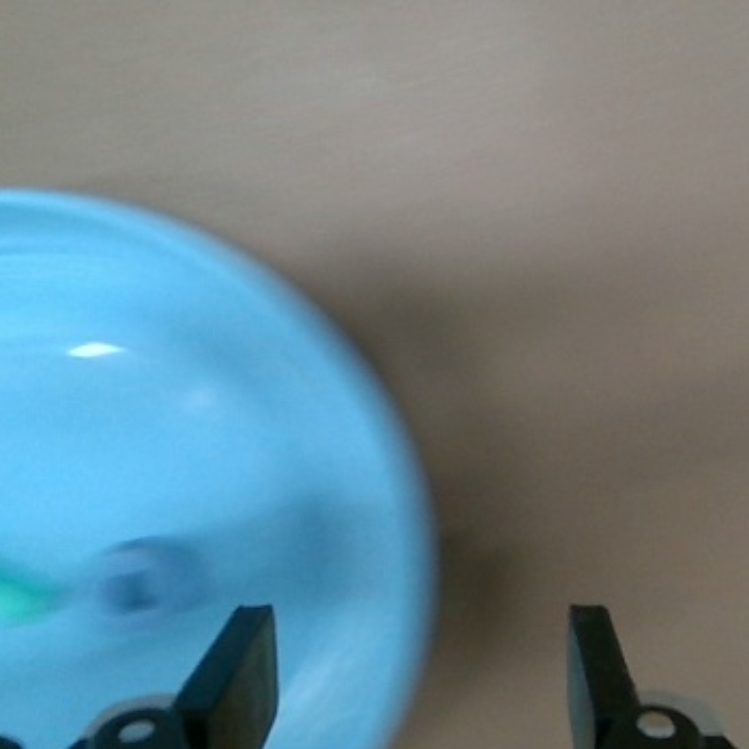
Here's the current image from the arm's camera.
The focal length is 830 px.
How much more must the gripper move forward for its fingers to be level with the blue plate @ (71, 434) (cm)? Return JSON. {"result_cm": 6.1}
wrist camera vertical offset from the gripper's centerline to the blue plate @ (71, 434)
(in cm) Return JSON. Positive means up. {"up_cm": 2.9}
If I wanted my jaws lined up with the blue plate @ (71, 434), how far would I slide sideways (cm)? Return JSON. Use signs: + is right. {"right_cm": -9.8}
